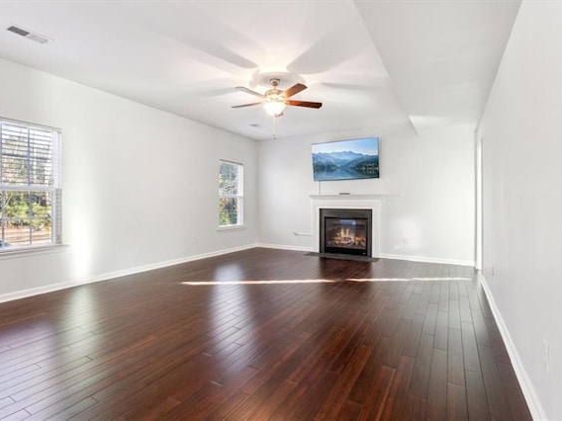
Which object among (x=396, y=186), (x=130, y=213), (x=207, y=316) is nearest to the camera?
(x=207, y=316)

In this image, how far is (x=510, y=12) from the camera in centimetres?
217

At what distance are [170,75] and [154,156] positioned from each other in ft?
6.05

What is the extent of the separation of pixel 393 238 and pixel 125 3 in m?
5.86

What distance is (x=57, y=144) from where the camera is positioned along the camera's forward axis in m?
4.06

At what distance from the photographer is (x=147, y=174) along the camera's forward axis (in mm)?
5248

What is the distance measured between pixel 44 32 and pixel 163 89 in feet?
5.27

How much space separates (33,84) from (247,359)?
13.6 ft

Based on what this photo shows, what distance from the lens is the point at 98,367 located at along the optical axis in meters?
2.15

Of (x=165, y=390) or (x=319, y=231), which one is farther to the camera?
(x=319, y=231)

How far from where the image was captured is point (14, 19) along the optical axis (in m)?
2.70

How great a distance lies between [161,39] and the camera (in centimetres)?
302

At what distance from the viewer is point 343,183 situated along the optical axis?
712cm

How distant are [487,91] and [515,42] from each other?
1.60 m

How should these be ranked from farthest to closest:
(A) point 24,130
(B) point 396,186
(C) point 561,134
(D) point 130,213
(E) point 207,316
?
(B) point 396,186 → (D) point 130,213 → (A) point 24,130 → (E) point 207,316 → (C) point 561,134

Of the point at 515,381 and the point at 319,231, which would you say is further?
the point at 319,231

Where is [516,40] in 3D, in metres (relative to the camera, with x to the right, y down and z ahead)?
(1.67, -1.21, 2.26)

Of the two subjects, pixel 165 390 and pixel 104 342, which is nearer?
pixel 165 390

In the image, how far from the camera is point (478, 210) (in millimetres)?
5645

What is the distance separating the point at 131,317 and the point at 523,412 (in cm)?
313

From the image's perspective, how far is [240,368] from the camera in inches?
85.2

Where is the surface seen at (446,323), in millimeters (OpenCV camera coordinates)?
(1572, 1077, 3016)

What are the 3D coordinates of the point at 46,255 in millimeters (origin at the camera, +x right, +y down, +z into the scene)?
(-3034, 580, 3922)
